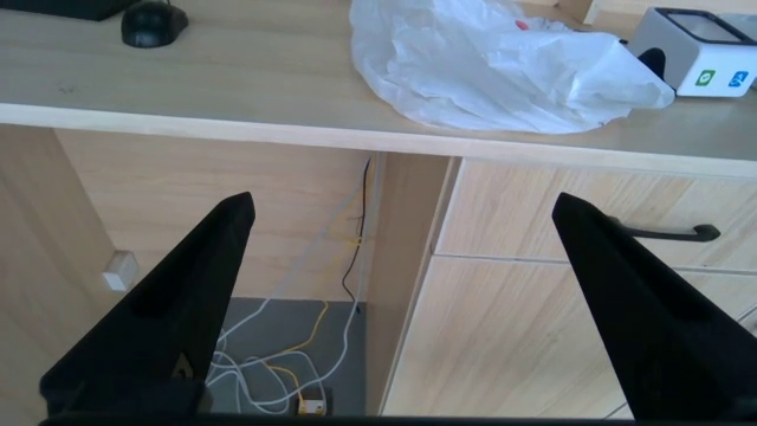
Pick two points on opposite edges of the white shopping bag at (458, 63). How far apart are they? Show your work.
Real span ≈ 25.5 cm
Endpoints: (351, 57), (656, 74)
Span in the image = √((656 − 351)² + (74 − 57)²) = 305 px
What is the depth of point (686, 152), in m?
0.330
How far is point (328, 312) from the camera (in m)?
1.191
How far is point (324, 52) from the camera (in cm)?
42.8
